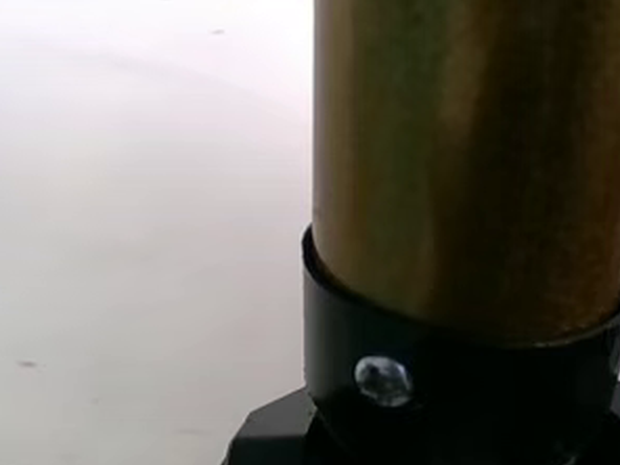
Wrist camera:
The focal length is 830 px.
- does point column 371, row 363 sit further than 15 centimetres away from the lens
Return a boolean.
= false
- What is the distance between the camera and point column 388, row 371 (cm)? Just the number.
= 6.6
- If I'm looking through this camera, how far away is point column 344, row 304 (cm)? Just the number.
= 6.6
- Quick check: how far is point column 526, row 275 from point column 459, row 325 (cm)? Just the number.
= 0.6
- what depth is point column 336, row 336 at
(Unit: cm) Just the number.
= 6.8
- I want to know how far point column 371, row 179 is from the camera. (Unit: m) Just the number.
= 0.062
